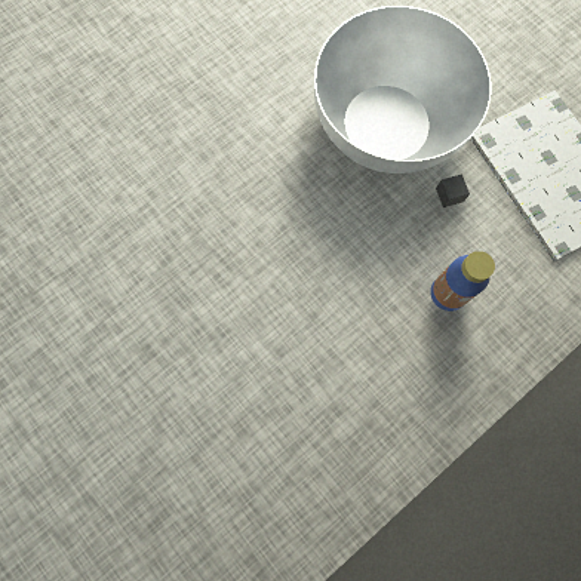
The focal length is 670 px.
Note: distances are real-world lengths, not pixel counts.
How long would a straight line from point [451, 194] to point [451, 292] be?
13.5 centimetres.

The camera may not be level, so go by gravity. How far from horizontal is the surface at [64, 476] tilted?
0 degrees.

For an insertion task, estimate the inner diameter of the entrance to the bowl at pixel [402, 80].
19.6 centimetres.

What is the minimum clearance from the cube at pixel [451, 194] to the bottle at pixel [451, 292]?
8.5 centimetres.

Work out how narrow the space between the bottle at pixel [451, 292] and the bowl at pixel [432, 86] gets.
10.9 centimetres.

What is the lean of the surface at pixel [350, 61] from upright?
30 degrees.

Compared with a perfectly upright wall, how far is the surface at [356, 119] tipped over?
90 degrees.

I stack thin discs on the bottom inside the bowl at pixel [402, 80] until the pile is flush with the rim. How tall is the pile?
9.8 centimetres.

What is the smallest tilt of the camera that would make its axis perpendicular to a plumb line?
76 degrees.

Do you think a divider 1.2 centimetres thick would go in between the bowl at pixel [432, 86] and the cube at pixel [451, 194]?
Yes.

